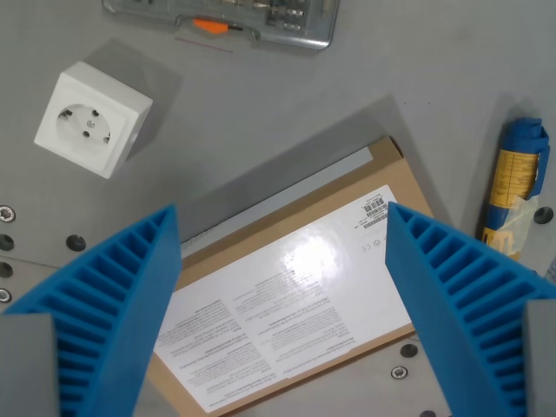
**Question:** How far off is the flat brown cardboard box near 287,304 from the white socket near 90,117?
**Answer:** 219 mm

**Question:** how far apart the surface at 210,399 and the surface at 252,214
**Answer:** 181 mm

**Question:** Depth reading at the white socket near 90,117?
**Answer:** 409 mm

